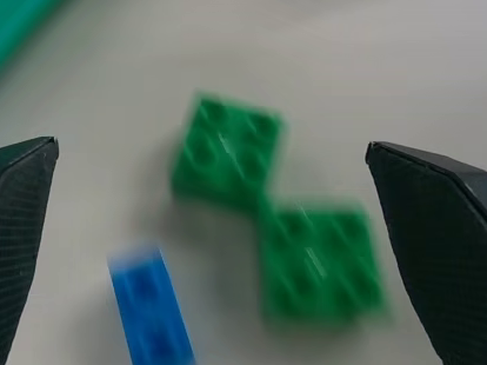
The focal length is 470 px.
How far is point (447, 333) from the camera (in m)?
0.074
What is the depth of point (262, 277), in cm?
13.2
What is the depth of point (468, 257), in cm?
6.9
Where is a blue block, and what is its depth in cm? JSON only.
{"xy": [148, 317], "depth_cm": 12.7}
